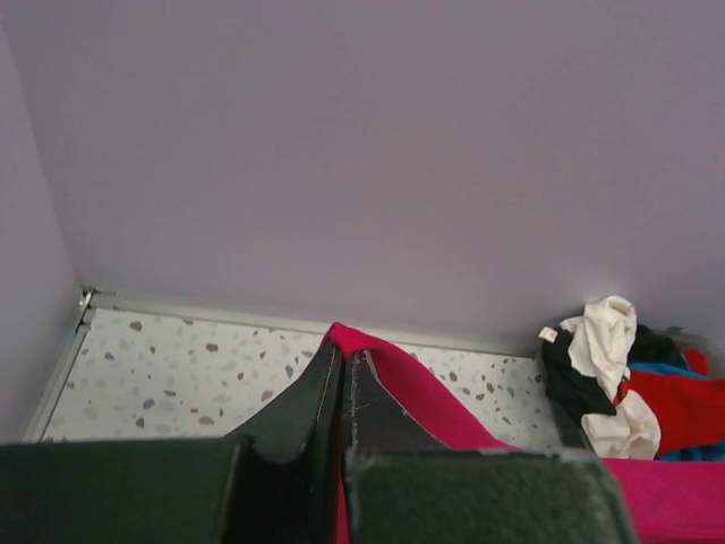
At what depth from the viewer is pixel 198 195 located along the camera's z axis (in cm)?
56.5

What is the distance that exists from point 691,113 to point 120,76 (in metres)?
0.637

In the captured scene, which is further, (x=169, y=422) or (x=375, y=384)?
(x=169, y=422)

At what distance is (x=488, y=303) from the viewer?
76.8cm

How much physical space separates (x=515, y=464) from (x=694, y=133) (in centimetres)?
66.0

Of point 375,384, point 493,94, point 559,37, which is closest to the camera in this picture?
point 375,384

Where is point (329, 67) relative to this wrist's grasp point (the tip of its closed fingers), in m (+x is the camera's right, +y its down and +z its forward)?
(-0.034, -0.239, 0.304)

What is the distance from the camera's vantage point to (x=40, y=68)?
438mm

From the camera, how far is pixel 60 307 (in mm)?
624

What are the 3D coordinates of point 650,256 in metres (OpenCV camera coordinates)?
(0.451, -0.030, 0.702)

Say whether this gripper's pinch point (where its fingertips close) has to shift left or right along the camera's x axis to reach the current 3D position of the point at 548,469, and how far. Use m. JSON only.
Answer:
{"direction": "right", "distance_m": 0.021}

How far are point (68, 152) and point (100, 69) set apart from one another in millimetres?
122

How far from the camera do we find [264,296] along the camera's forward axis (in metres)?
0.721

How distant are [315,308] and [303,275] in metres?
0.084

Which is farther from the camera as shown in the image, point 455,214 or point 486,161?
point 455,214

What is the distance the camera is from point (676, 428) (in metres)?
0.697

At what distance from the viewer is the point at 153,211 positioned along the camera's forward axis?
580mm

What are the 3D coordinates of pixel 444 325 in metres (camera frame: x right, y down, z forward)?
(0.137, 0.092, 0.812)

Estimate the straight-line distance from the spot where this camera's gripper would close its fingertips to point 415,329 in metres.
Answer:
0.666

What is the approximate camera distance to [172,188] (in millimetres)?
555

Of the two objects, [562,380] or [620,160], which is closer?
[620,160]

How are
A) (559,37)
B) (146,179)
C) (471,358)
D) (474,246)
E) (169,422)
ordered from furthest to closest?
(471,358), (474,246), (169,422), (146,179), (559,37)

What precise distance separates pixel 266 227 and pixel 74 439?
360 mm

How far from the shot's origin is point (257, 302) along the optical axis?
73.0cm

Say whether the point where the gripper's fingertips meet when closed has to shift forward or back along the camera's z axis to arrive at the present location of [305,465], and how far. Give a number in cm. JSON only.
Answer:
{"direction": "back", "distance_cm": 9.2}

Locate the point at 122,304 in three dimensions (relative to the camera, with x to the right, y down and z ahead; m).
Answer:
(-0.383, 0.044, 0.680)

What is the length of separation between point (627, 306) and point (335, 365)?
2.569 feet
